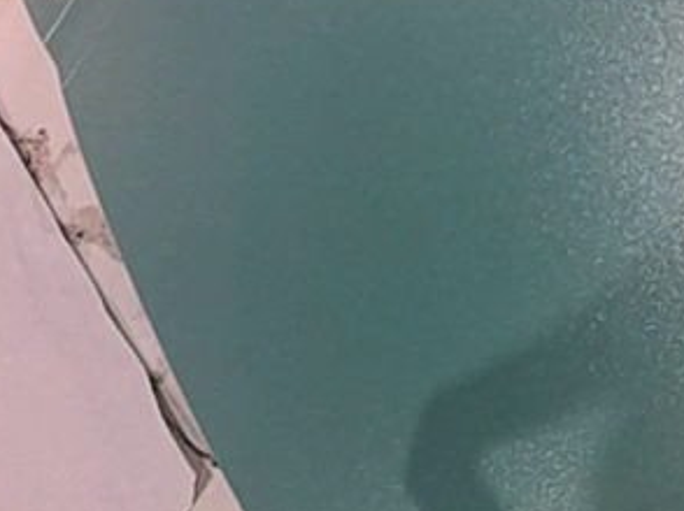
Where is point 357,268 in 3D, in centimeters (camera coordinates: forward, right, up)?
(13.9, 0.3, -0.2)

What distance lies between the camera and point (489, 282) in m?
0.123

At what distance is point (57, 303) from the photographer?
0.203m

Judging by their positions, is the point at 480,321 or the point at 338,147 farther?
the point at 338,147

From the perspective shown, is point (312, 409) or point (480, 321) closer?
point (480, 321)

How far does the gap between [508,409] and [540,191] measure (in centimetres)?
3.4

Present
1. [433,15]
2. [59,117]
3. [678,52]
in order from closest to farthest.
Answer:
1. [678,52]
2. [433,15]
3. [59,117]

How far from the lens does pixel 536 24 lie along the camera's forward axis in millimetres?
120

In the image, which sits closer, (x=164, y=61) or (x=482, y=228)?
(x=482, y=228)

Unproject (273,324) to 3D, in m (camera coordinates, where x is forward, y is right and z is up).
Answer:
(0.151, -0.013, -0.013)

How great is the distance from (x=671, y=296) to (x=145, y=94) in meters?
0.129

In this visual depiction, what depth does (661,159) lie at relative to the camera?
0.106 m

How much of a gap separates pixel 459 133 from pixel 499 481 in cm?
5.6

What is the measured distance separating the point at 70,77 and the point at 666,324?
168 mm

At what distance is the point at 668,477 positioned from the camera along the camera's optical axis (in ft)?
0.334

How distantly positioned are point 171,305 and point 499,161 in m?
0.083

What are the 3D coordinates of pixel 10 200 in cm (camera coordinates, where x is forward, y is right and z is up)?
(22.5, -10.0, 1.6)

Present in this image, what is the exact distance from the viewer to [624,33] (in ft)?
0.362

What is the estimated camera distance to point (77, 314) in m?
0.196

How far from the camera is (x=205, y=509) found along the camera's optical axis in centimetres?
16.3

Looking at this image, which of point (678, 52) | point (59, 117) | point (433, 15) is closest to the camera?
point (678, 52)

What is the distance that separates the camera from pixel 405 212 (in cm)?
13.4

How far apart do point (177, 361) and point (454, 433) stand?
7.0 centimetres
